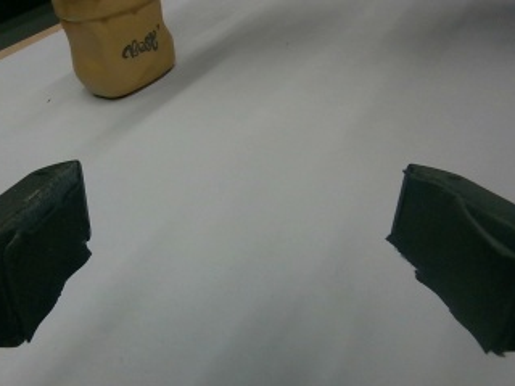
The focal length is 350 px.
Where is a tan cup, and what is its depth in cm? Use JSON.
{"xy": [119, 36], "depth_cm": 24.9}
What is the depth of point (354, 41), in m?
0.289
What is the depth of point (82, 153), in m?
0.234
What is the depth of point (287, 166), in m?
0.195
